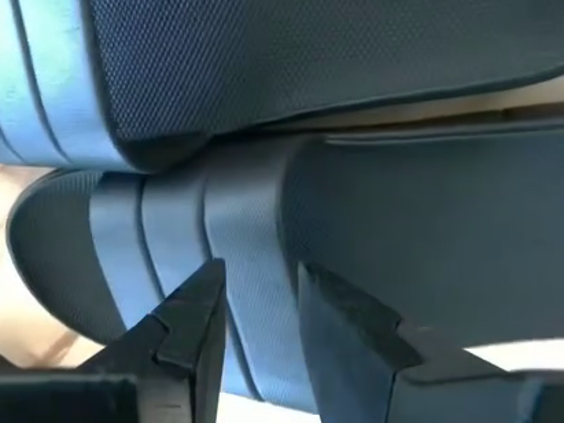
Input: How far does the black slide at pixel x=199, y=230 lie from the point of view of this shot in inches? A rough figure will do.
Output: Around 5 in.
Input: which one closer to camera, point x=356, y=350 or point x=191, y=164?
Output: Point x=356, y=350.
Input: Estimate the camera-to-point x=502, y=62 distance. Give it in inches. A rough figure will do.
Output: Around 5 in.
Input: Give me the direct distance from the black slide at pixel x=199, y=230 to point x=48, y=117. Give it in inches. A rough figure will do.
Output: Around 2 in.
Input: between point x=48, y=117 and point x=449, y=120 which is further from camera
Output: Point x=449, y=120.
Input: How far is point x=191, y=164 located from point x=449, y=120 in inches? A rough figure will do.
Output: Around 3 in.
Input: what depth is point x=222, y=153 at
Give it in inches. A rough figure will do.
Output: Around 5 in.
